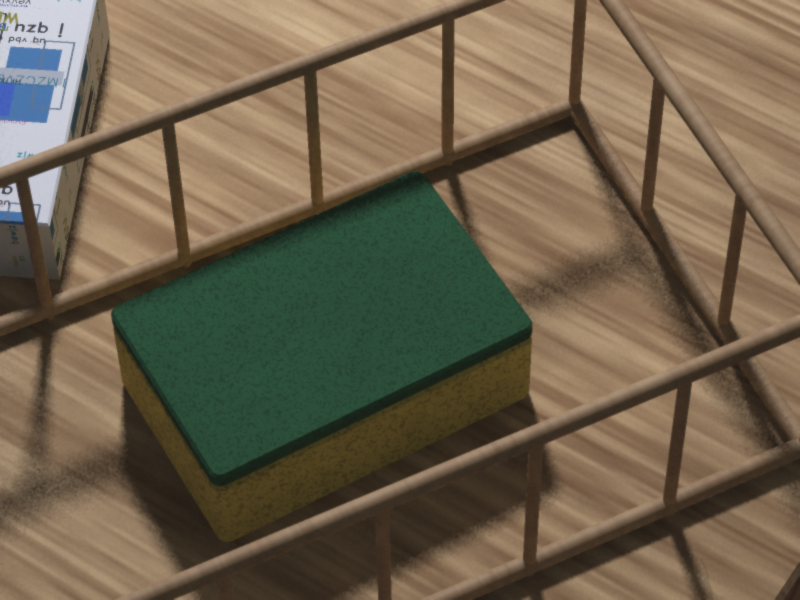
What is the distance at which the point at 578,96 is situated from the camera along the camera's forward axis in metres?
0.913

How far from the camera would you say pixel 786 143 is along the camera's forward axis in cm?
91.3

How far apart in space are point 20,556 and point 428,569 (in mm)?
124

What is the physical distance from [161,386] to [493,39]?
203 mm

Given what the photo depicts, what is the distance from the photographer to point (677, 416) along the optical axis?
78.4cm

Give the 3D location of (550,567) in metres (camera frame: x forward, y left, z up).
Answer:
(0.819, -0.046, -0.081)

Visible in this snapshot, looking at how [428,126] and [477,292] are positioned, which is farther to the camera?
[428,126]

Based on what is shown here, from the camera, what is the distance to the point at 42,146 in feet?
2.878

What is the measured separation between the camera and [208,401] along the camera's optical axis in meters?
0.808

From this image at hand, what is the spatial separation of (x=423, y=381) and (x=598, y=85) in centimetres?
16.4

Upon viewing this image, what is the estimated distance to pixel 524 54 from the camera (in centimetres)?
93.8

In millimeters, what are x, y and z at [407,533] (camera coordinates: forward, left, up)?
(826, -2, -71)

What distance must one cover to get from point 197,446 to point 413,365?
7.0 centimetres

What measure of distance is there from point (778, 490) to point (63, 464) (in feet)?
0.727

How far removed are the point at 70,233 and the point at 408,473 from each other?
0.478 ft

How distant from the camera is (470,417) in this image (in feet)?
2.767

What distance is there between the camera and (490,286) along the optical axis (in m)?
0.832

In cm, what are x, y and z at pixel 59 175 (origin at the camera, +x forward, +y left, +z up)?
(87.1, 11.0, 4.0)

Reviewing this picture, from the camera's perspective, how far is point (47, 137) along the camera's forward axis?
0.879 meters
